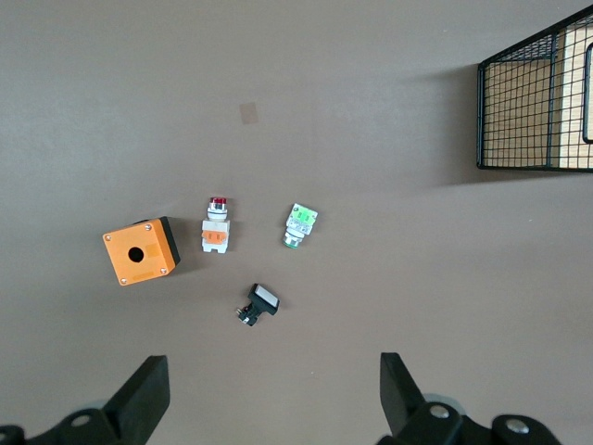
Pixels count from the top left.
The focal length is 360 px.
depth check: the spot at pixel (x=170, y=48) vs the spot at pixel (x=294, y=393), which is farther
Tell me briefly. The spot at pixel (x=294, y=393).
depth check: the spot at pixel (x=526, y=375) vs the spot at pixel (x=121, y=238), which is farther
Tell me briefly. The spot at pixel (x=526, y=375).
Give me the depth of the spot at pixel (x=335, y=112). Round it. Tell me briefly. Looks like 53 cm.
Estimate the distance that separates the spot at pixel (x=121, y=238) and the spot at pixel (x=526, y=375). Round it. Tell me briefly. roughly 70 cm
